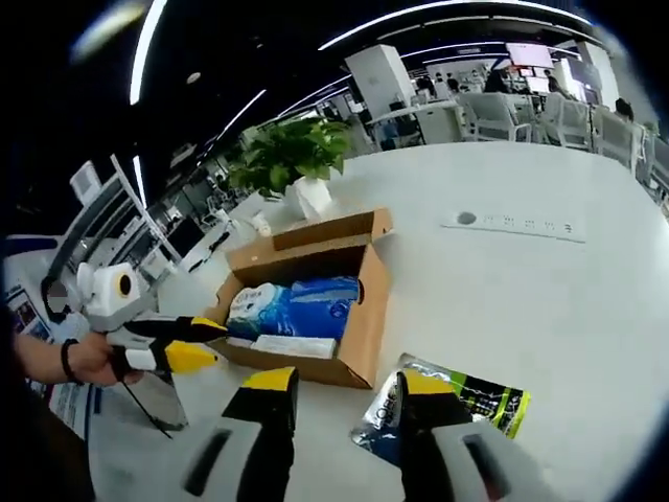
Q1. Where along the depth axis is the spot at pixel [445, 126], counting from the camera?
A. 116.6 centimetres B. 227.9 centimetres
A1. B

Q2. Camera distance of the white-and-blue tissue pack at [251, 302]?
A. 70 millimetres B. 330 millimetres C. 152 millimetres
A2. B

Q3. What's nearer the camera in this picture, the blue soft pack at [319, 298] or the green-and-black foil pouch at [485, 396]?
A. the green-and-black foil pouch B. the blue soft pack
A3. A

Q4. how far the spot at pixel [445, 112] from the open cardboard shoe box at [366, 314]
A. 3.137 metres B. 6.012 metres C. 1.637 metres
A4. A

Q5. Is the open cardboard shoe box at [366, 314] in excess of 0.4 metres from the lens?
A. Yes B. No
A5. B

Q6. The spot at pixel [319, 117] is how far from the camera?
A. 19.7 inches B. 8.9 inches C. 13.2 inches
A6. A

